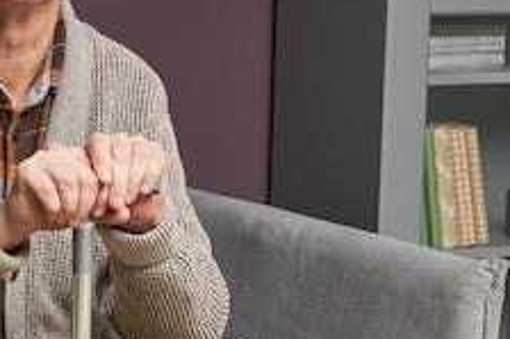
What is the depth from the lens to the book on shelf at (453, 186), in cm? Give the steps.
Edges: (451, 123), (459, 249)
Actual size across the line of sight ≈ 20.8 cm
Size in the image = √((459 − 451)² + (249 − 123)²) = 126 px
Focal length ≈ 1940 px
Depth = focal length × actual size ÷ size in the image = 1940 × 20.8 ÷ 126 = 320.3 cm
